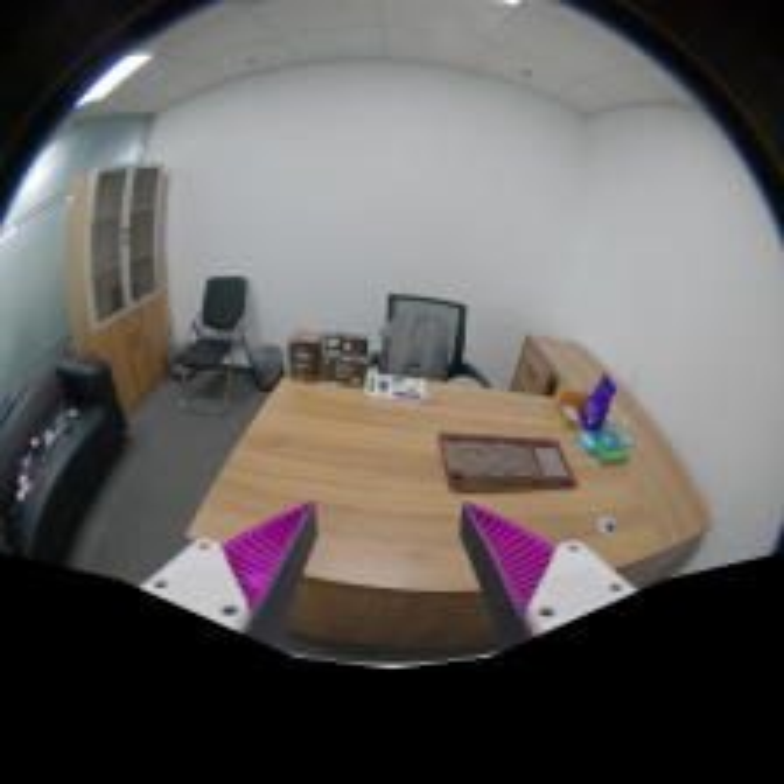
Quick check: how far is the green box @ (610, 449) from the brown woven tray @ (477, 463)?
50.0 cm

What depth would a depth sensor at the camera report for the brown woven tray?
71.2 cm

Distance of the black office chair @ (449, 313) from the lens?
152.2 cm

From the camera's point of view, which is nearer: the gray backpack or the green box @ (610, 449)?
the green box

